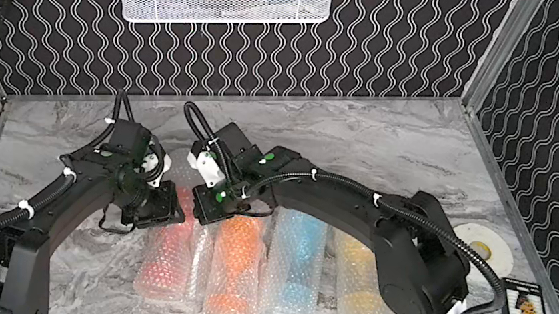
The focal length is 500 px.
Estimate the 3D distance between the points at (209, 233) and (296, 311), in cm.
21.3
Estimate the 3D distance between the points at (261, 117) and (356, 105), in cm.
23.7
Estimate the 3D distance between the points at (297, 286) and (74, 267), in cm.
42.1
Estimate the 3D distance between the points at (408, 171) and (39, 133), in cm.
84.3
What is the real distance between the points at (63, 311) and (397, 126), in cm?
84.0
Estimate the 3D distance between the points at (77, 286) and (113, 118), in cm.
35.0
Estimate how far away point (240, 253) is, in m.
0.876
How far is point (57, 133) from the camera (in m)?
1.164
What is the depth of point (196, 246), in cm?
91.6
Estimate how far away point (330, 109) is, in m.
1.216
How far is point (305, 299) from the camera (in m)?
0.833
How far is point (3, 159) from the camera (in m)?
1.128
